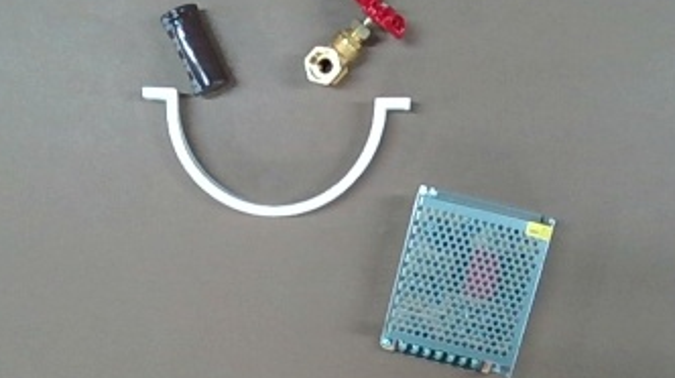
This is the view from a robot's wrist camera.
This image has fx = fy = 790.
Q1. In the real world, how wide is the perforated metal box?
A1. Probably around 10 cm.

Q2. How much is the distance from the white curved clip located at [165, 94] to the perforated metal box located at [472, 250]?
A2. Around 25 cm.

